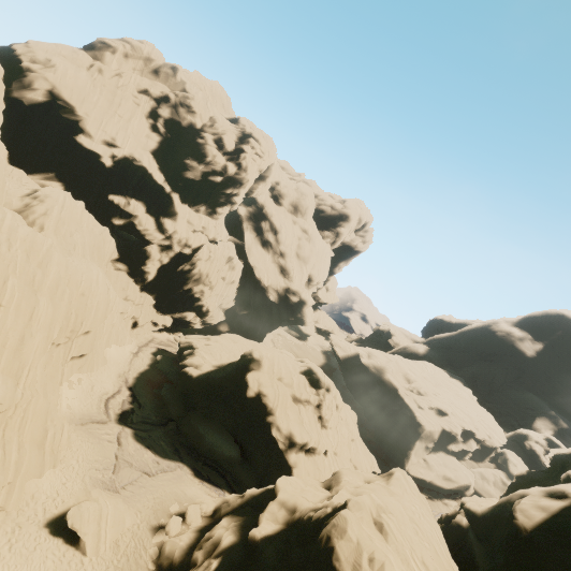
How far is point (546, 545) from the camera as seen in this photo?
22.2m

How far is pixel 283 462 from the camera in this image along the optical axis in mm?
33669

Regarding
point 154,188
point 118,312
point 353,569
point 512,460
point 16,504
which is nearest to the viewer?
point 353,569

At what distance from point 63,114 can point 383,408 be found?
69600mm

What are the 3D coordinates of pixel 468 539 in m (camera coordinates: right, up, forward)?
(14.53, -20.27, 27.88)

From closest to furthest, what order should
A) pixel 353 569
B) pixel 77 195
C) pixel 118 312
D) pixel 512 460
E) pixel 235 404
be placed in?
pixel 353 569
pixel 235 404
pixel 118 312
pixel 77 195
pixel 512 460

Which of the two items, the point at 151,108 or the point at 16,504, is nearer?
the point at 16,504

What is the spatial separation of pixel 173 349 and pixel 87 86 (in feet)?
132

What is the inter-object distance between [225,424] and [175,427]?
17.5 ft

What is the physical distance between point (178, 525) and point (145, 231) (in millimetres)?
39133

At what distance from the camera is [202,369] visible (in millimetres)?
39230

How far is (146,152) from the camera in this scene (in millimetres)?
52691

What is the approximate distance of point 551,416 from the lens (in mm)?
74560

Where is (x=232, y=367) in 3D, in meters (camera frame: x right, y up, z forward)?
(-5.99, -9.14, 37.93)

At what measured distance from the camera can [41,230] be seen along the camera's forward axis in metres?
34.8

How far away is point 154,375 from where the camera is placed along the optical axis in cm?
4241

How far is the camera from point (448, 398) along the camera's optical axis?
222 feet

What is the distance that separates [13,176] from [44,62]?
51.7 ft

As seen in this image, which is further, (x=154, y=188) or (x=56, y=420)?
(x=154, y=188)

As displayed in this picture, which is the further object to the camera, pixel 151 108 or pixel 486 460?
pixel 486 460

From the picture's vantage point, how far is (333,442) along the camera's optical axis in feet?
127

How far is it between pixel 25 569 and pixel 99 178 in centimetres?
4573

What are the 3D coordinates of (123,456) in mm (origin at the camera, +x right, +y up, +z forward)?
(-13762, -14540, 28602)
